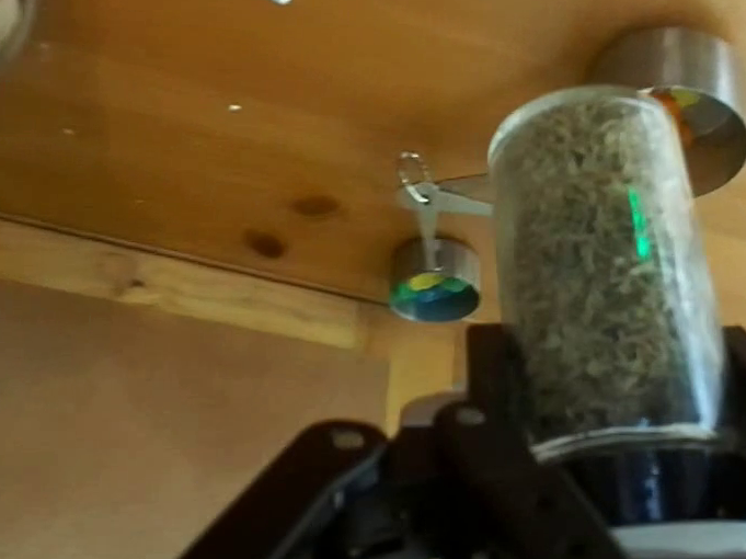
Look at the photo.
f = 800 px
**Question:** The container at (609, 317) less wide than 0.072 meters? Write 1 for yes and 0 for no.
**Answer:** 1

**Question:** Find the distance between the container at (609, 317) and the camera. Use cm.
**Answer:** 14.2

